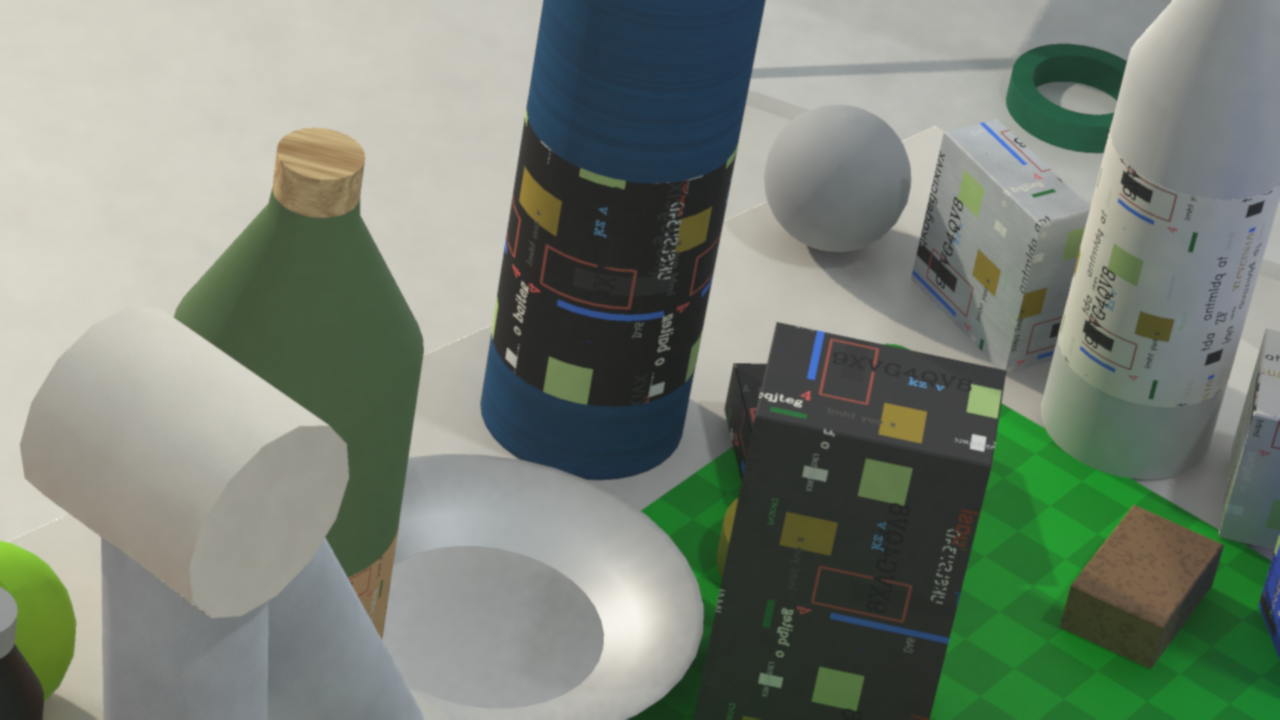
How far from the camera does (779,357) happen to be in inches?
68.30

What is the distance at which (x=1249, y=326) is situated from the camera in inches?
126.79

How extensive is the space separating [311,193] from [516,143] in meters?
1.737

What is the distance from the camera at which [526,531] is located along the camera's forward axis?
6.157 feet

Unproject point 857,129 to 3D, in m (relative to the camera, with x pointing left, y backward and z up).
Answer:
(-0.097, -2.043, 0.103)

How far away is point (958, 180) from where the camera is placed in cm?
202.0

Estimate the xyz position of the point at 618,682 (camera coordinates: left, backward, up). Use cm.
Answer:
(0.9, -180.8, -12.8)

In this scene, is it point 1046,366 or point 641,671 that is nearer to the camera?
point 641,671

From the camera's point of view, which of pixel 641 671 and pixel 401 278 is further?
pixel 401 278

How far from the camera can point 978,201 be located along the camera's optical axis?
2.011 meters

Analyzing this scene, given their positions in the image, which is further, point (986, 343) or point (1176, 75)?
point (986, 343)

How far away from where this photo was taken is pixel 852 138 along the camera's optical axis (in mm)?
2040

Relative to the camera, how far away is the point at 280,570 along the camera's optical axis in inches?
53.19

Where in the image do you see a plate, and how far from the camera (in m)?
(534, 595), 1.852 m

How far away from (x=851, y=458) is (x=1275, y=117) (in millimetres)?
278

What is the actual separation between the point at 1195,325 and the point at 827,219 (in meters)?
0.195

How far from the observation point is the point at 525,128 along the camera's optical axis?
1860mm

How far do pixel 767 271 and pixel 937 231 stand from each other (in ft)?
0.261
